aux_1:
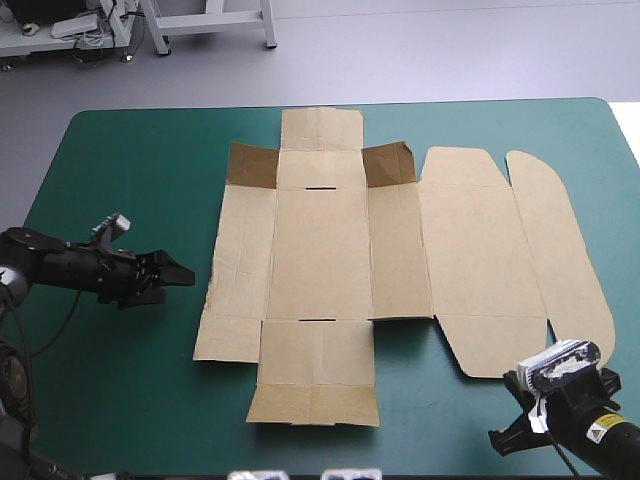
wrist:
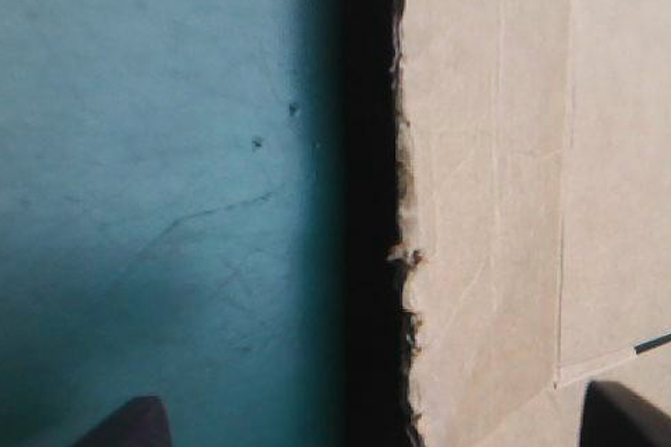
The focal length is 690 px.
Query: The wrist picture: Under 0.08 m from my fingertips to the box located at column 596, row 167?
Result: No
